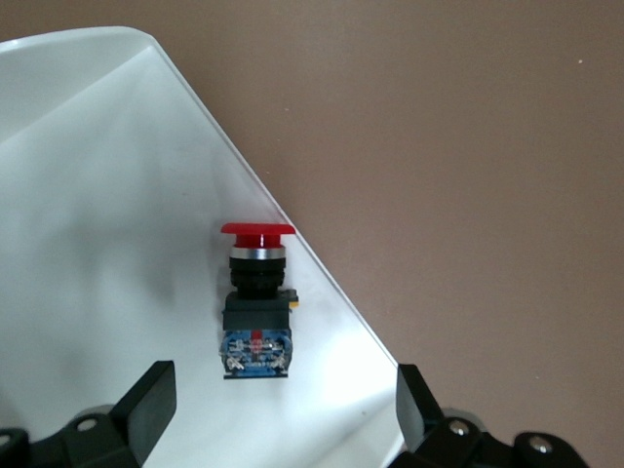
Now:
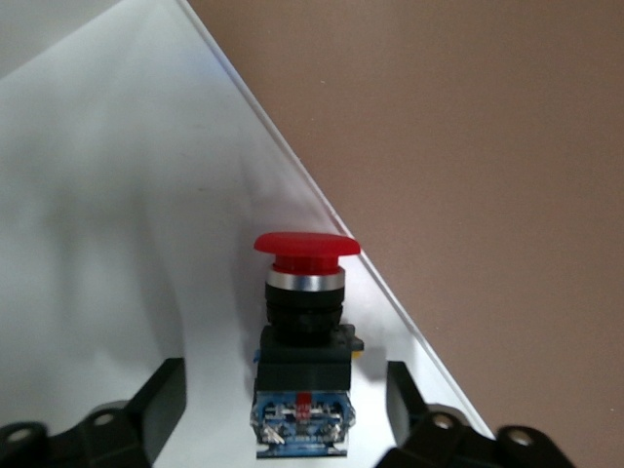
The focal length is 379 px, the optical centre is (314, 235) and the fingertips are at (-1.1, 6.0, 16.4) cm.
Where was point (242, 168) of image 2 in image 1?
[212, 177]
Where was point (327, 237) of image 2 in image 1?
[272, 224]
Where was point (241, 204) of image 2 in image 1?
[212, 202]
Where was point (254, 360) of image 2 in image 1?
[222, 311]
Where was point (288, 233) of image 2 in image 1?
[245, 222]
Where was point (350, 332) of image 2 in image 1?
[292, 292]
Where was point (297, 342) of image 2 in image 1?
[251, 296]
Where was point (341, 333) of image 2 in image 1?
[285, 292]
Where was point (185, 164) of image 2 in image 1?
[171, 176]
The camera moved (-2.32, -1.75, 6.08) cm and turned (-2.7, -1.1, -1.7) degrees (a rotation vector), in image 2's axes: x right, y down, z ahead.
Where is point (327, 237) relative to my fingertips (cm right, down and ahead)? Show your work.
Match in image 1: (272, 224)
Lens distortion: small
Corrected for the turn = (272, 224) rotated by (2.7, 1.1, 1.7) degrees = (280, 205)
Parallax in x = 280 - 327 = -47 px
Pixels from centre = 280 - 314 = -34 px
Depth = (focal length * move right - pixels from centre * move ahead) / parallax = (379 * (-2.32) - (-34) * 6.08) / (-47) = (-879.28 - (-206.72)) / (-47) = -672.56 / (-47) = 14.3 cm
Right of the camera = (x - centre x) * depth / focal length = (327 - 314) * 14.3 / 379 = 0.5 cm
Down from the camera = (y - centre y) * depth / focal length = (237 - 235) * 14.3 / 379 = 0.1 cm
Offset = (right, down, depth) - fingertips = (0.5, 0.1, 14.3) - (-1.1, 6.0, 16.4) = (1.6, -5.9, -2.1) cm
Would closing now pinch that exact spot? no
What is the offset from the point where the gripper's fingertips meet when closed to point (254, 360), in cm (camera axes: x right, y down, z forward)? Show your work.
Match in image 1: (222, 311)
Lens distortion: small
Corrected for the turn = (222, 311) rotated by (2.7, 1.1, 1.7) degrees = (228, 290)
Parallax in y = 290 - 360 = -70 px
Pixels from centre = 290 - 235 = 55 px
Depth = (focal length * move down - pixels from centre * move ahead) / parallax = (379 * (-1.75) - 55 * 6.08) / (-70) = (-663.25 - 334.4) / (-70) = -997.65 / (-70) = 14.3 cm
Right of the camera = (x - centre x) * depth / focal length = (254 - 314) * 14.3 / 379 = -2.3 cm
Down from the camera = (y - centre y) * depth / focal length = (360 - 235) * 14.3 / 379 = 4.7 cm
Offset = (right, down, depth) - fingertips = (-2.3, 4.7, 14.3) - (-1.1, 6.0, 16.4) = (-1.2, -1.3, -2.1) cm
Would closing now pinch that exact spot? maybe
